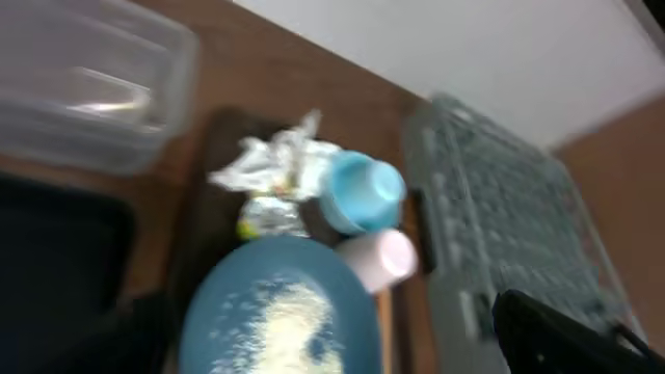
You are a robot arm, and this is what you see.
Camera-to-surface at column 241, row 68 range?
Somewhere near 49.0 cm.
Find the difference in distance from the camera, the surface at column 559, row 44 versus the surface at column 195, row 292.
The surface at column 559, row 44 sits 35.9 cm further back.
Which is farther out, the surface at column 460, row 273 or the surface at column 503, row 56?
The surface at column 503, row 56 sits farther back.
What's the straight distance from the surface at column 241, row 68 over to the surface at column 559, row 44?
Close to 63.3 cm.
Report the depth value at the surface at column 470, row 18.
Around 60.6 cm.
Estimate, in the real 3D scene, the distance from the surface at column 503, row 56 to the surface at column 461, row 321.
That's roughly 54.2 cm.
How distant is the surface at column 460, row 273 from the surface at column 470, row 18?
Around 45.4 cm, point to point.
